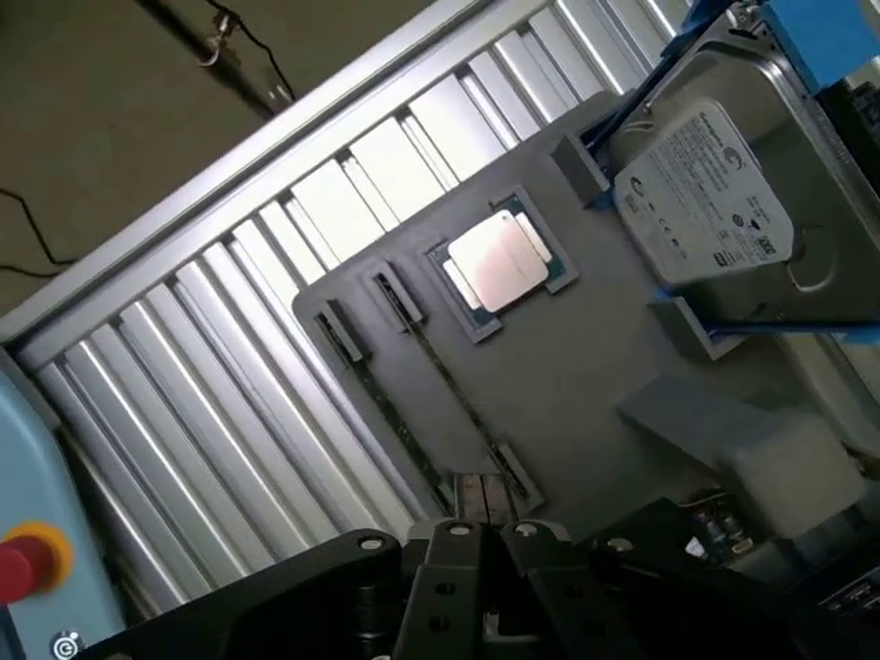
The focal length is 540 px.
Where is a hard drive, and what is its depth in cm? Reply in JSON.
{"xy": [747, 202], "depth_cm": 17.6}
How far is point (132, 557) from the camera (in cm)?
31.1
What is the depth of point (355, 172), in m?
0.30
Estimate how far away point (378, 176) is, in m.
0.30
